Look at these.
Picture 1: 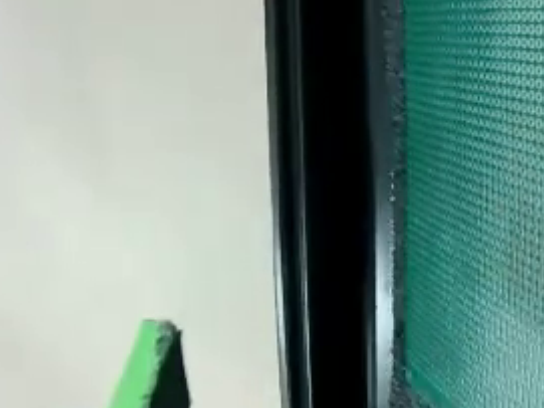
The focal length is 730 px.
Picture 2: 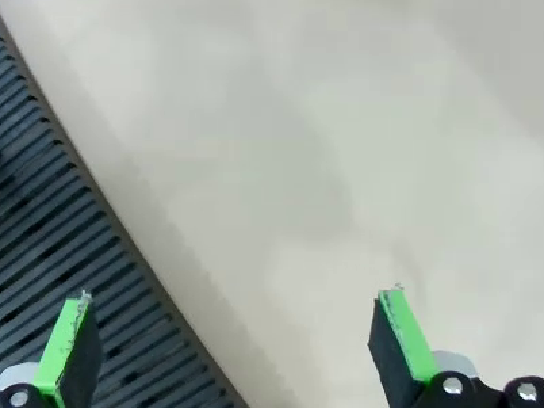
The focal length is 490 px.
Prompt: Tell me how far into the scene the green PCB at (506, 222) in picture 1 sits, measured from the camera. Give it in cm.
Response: Close to 15.2cm.

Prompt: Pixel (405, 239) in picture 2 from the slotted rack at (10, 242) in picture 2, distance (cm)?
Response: Somewhere around 21.8cm.

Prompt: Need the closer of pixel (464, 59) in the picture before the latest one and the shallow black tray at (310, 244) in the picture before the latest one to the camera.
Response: Pixel (464, 59) in the picture before the latest one, it seems.

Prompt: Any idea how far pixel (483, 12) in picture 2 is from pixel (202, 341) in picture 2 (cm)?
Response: That's roughly 25.7cm.

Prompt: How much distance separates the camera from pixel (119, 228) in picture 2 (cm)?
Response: Around 26.4cm.

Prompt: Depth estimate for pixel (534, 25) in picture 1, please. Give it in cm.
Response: Pixel (534, 25) in picture 1 sits about 13.4cm away.

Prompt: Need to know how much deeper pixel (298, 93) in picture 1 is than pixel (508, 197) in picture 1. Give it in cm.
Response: Depth difference is 3.7cm.

